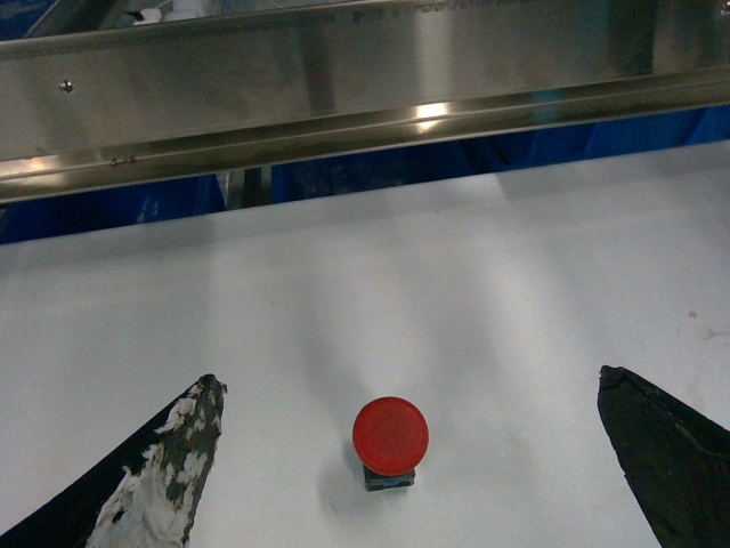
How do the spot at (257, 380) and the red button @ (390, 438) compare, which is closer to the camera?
The red button @ (390, 438)

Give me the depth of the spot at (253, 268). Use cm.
37.9 cm

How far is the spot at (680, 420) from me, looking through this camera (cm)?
8.0 cm

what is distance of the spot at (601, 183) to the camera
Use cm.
42.4 cm

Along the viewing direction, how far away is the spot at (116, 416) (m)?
0.313 m

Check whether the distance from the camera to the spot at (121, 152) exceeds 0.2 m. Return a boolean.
True

